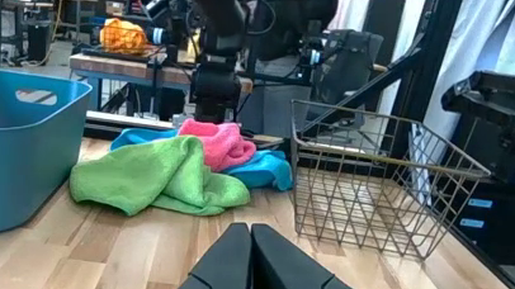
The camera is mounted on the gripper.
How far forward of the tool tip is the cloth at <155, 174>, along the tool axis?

I'd say 39.1 cm.

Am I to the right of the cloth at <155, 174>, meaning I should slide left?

yes

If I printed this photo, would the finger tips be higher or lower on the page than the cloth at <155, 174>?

The finger tips are lower in the photo.

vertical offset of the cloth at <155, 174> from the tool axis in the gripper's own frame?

Go 12.3 cm down.

